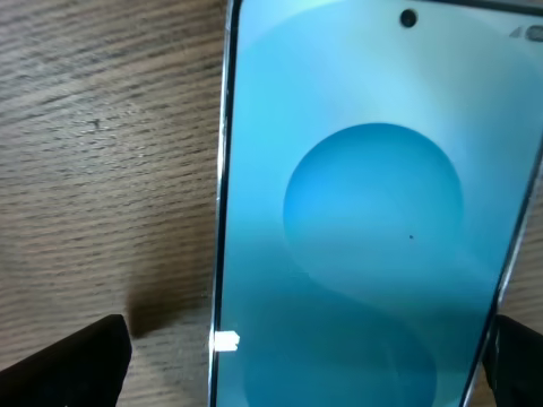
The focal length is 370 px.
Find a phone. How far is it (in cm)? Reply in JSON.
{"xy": [394, 96], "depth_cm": 7.7}
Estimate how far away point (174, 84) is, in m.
0.084
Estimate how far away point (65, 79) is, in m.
0.083
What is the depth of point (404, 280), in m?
0.090
